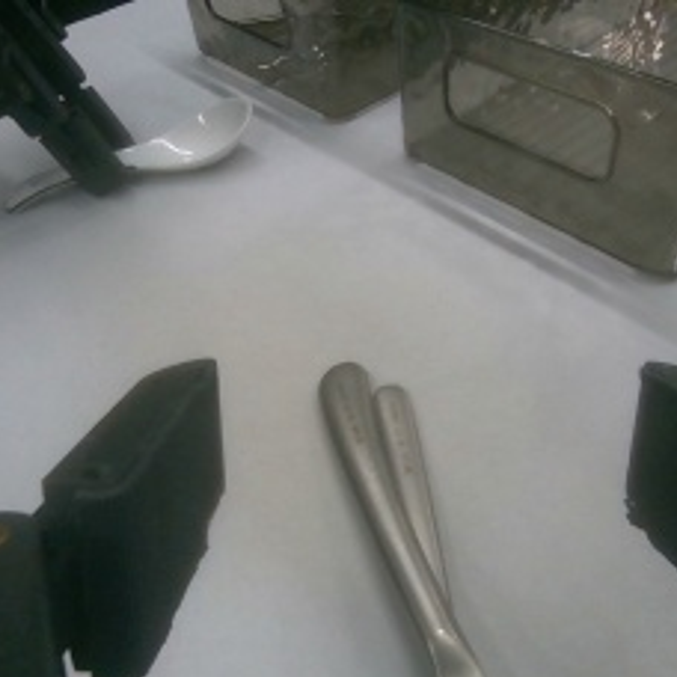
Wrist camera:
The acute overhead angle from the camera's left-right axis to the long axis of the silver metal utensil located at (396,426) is 82°.
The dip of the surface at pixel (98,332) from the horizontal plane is 0°.
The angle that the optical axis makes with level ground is 47°.
